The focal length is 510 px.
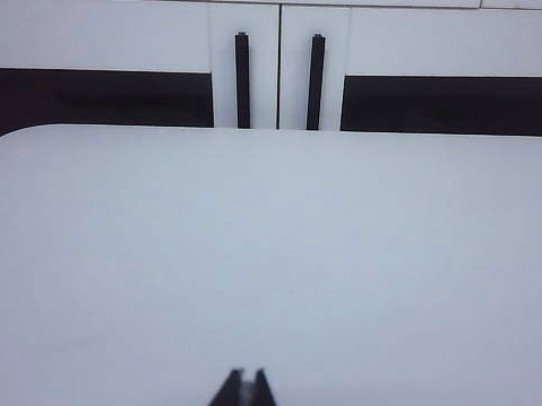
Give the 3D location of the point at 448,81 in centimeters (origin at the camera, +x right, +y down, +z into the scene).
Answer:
(19.2, -13.1, 54.2)

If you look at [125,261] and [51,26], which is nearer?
[125,261]

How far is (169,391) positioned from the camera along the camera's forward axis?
0.813ft

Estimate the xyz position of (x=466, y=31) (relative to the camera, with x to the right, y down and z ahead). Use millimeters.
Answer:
(201, -177, 514)

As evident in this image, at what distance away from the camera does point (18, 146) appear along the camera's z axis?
47.4 cm

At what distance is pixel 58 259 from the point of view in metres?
0.33

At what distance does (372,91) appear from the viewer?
0.55m

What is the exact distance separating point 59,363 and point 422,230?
244 millimetres

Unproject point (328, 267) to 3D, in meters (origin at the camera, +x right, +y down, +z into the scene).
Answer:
(0.037, 0.041, 0.329)

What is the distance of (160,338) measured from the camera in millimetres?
276

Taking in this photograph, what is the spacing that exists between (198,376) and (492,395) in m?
0.14

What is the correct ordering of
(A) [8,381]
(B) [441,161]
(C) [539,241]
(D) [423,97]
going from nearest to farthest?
1. (A) [8,381]
2. (C) [539,241]
3. (B) [441,161]
4. (D) [423,97]

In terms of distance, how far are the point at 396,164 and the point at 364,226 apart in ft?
0.36

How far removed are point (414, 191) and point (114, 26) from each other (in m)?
0.33

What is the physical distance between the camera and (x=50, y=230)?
14.22 inches

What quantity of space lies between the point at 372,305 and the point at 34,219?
24.1 centimetres

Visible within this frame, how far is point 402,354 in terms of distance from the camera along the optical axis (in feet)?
0.88

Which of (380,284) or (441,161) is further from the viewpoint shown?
(441,161)

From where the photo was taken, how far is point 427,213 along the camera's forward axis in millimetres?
387

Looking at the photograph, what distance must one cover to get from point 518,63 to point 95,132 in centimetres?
44.2

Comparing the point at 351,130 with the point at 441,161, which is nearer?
the point at 441,161

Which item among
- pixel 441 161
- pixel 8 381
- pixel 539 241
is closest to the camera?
pixel 8 381

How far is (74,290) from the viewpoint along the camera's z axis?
0.31 m
